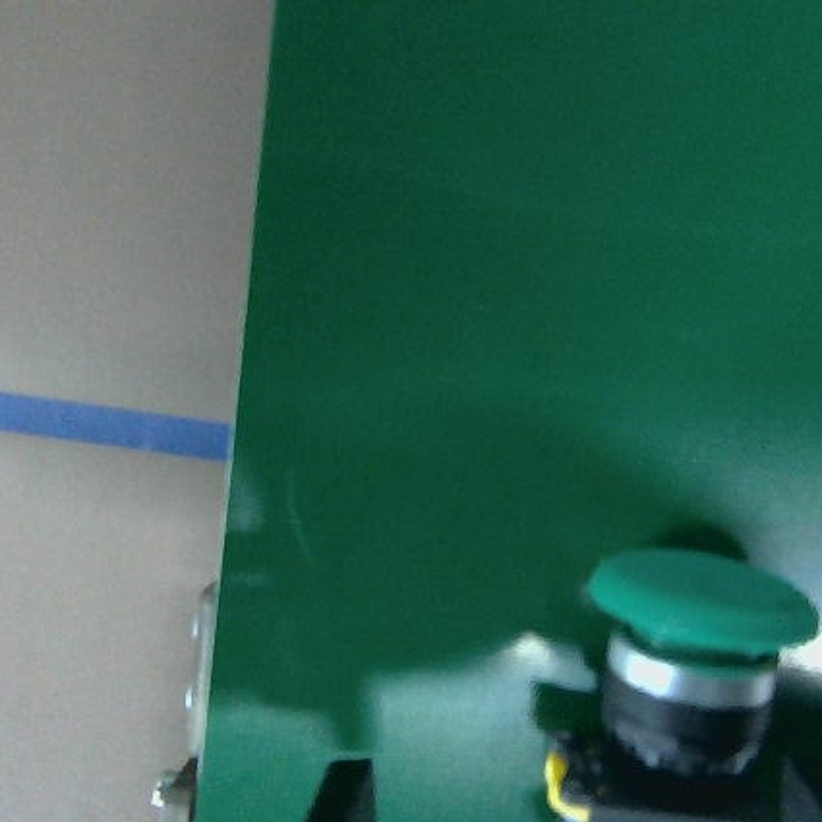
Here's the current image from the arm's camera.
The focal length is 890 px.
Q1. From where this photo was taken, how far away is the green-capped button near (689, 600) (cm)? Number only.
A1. 15.5

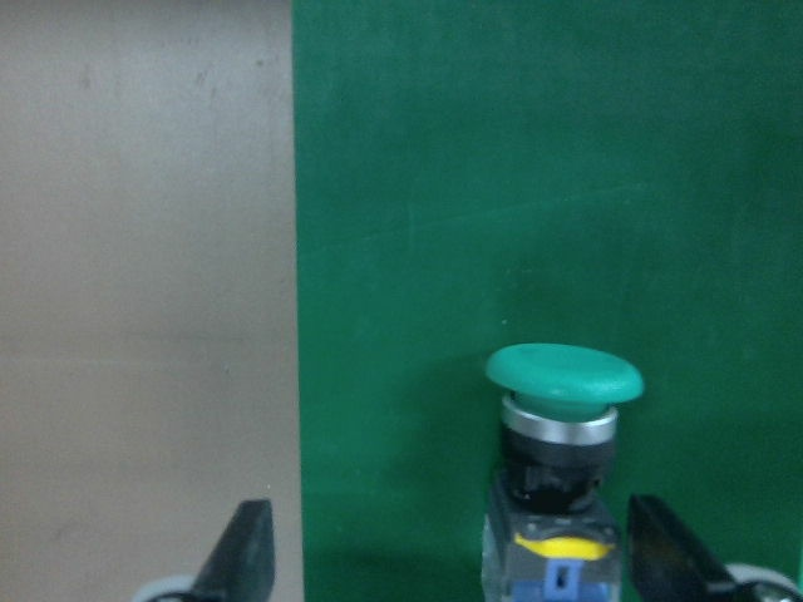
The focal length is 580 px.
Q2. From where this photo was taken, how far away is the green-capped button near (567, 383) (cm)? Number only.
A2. 14.0

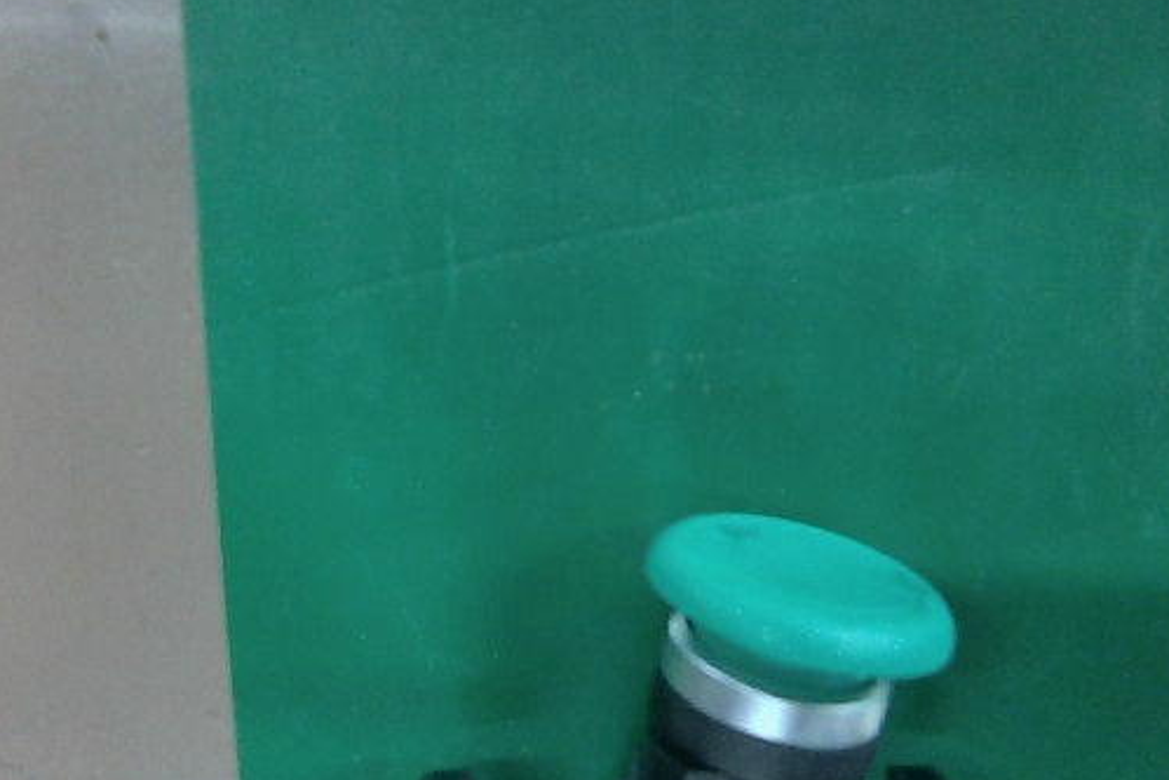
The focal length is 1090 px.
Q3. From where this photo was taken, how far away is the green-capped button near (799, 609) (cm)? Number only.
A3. 13.5

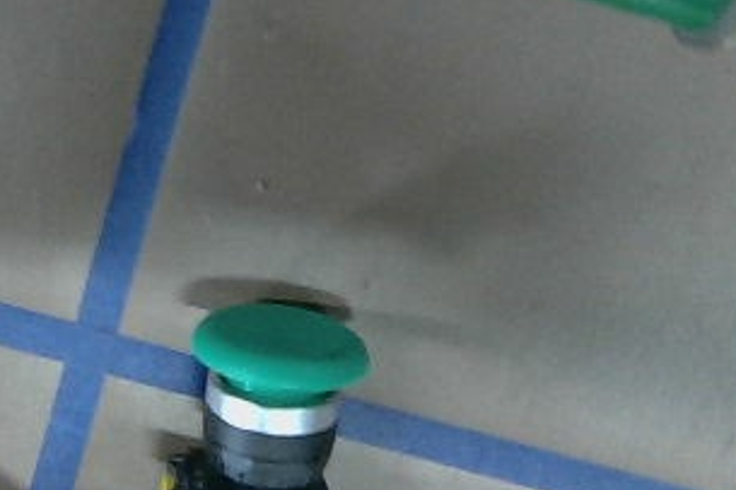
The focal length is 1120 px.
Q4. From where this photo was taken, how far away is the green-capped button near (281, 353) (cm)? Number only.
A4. 23.1

